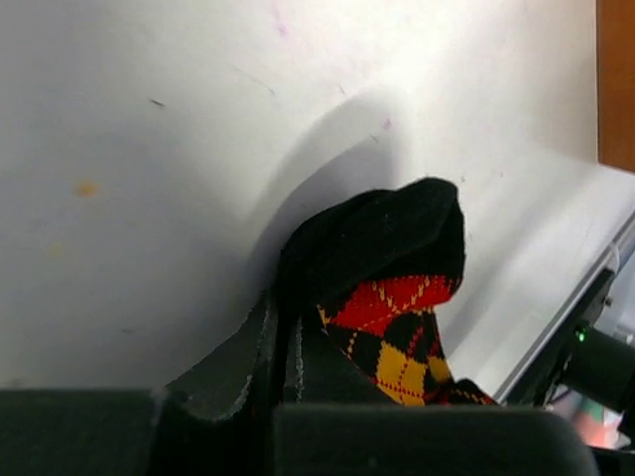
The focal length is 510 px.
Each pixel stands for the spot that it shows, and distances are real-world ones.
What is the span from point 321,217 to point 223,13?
0.06m

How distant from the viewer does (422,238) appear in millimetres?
147

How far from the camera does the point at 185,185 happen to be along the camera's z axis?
11.6cm

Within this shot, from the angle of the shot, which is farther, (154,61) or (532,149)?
(532,149)

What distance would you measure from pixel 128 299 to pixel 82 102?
46 millimetres

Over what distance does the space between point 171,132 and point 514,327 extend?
0.32m

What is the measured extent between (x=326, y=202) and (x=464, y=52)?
78 millimetres

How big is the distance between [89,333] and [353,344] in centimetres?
8.5

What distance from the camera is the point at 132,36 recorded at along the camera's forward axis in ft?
0.31

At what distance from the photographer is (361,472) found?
30 mm

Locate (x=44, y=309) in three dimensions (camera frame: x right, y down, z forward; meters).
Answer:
(-0.056, 0.015, 0.102)

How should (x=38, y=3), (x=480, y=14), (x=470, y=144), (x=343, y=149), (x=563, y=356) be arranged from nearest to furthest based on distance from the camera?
(x=38, y=3) < (x=343, y=149) < (x=480, y=14) < (x=470, y=144) < (x=563, y=356)

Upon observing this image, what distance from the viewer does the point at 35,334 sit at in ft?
0.34

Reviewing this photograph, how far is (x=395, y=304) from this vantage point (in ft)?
0.55

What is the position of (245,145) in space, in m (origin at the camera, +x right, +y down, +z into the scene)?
(-0.018, -0.023, 0.124)

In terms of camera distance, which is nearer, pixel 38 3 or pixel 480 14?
pixel 38 3

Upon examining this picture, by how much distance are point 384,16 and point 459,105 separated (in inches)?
2.39

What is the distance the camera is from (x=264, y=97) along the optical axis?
0.12 metres

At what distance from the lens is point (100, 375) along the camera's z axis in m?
0.12

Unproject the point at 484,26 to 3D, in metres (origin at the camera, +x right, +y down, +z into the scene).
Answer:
(0.060, -0.076, 0.183)

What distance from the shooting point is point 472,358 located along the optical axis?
318 mm

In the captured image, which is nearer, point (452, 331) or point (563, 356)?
point (452, 331)

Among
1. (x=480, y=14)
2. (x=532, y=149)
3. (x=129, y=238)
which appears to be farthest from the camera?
(x=532, y=149)
